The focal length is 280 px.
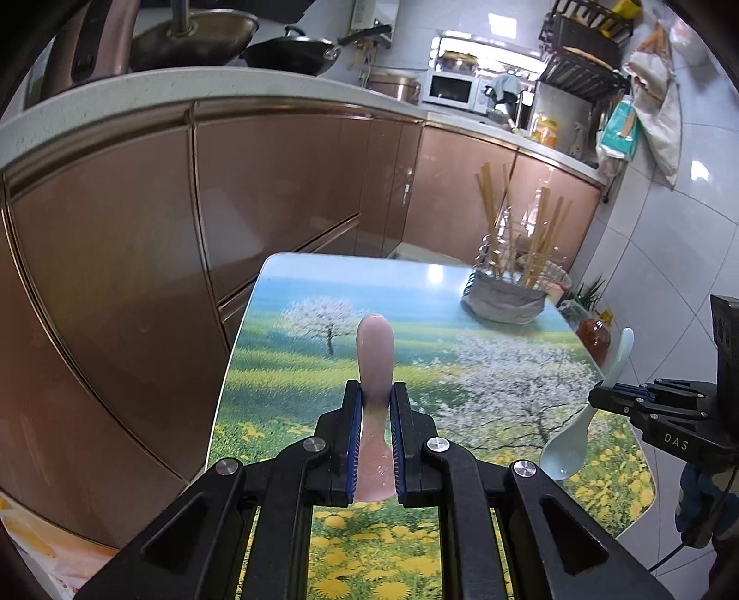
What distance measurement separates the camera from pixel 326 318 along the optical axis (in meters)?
0.40

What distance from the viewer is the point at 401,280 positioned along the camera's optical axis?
1.663 feet

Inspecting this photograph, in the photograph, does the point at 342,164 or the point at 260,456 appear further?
the point at 342,164

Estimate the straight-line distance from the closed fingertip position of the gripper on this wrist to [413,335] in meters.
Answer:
0.28

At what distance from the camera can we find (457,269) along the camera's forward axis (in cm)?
57.5

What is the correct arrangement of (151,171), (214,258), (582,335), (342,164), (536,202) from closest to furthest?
(151,171) → (214,258) → (342,164) → (582,335) → (536,202)

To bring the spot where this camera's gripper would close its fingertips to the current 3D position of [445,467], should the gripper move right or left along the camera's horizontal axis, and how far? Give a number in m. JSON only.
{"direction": "right", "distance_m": 0.020}

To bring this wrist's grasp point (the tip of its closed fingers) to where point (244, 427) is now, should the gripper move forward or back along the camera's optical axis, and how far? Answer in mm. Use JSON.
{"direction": "forward", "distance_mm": 125}

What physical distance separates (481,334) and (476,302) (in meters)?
0.05

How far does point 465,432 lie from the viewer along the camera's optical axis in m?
0.29

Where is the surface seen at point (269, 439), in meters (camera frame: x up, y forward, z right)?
(-0.125, 0.253, -0.106)

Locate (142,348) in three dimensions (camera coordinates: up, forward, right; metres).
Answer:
(-0.049, 0.303, -0.331)

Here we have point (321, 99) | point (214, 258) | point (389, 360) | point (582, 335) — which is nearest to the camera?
point (389, 360)

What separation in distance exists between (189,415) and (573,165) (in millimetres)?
1575

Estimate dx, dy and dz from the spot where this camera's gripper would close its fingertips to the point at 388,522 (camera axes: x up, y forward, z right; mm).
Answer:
(-153, 76, 12)

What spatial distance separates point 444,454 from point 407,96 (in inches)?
69.97

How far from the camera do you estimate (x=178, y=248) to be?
0.32 m

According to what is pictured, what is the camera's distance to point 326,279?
1.568 feet

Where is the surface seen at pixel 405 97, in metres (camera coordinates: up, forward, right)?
(1.242, 1.279, 0.171)

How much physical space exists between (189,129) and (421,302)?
440 mm

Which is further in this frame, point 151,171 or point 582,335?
point 582,335

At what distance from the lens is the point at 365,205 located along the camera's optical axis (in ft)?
2.88

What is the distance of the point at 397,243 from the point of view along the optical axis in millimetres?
1440

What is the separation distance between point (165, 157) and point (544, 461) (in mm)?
541

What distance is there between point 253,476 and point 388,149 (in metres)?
1.00

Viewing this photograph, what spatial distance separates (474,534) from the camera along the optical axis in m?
0.04

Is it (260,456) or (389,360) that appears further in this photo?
(260,456)
